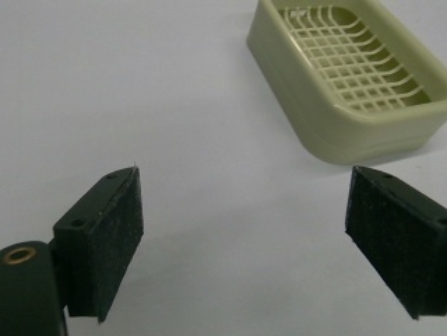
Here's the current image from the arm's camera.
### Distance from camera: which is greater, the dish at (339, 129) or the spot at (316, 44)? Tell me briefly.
Looks like the spot at (316, 44).

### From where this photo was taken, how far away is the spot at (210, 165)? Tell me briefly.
0.16 meters.

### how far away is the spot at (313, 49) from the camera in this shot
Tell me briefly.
Depth: 0.20 meters.

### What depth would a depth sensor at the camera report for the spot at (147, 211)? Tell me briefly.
0.14 meters.

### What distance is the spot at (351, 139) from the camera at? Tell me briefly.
0.15 meters or so.

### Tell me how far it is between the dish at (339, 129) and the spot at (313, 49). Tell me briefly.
Approximately 0.08 meters.

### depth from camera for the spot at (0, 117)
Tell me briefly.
Somewhere near 0.15 meters.

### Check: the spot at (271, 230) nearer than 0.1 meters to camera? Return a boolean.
False

